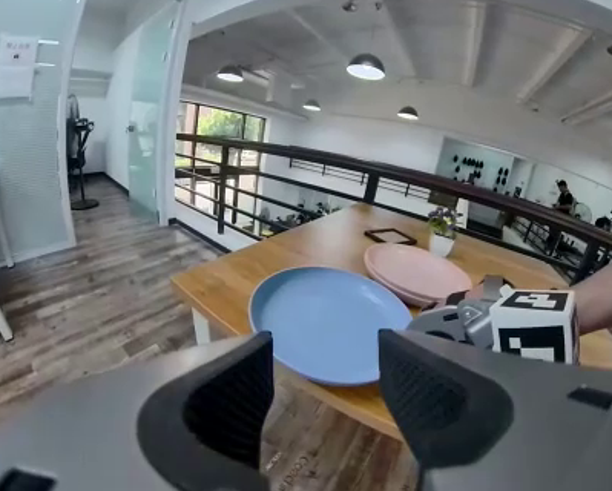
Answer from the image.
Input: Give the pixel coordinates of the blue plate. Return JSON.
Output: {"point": [325, 324]}
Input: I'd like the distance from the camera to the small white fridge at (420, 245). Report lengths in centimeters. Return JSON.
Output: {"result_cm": null}
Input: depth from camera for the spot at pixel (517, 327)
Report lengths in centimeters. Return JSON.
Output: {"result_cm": 12.6}
